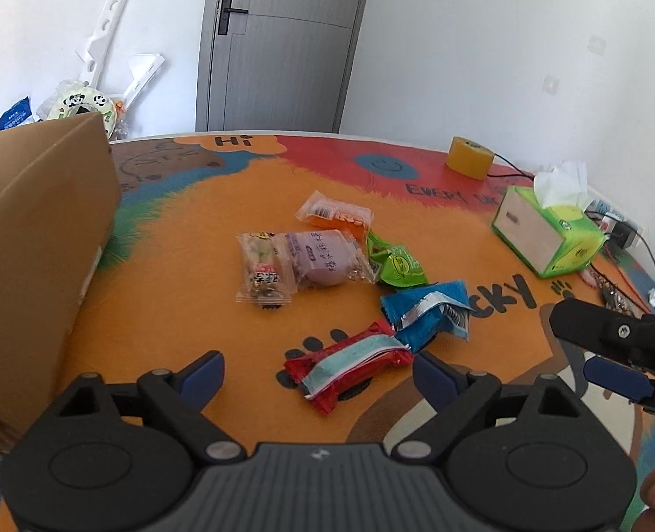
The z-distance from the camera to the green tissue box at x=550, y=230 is 272 millimeters.
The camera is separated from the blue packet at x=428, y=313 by 187 millimeters.
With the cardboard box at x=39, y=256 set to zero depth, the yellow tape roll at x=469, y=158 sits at 377 millimeters.
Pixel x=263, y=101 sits 1691 millimeters from the camera.
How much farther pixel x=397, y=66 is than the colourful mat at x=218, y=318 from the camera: 1094 millimeters.
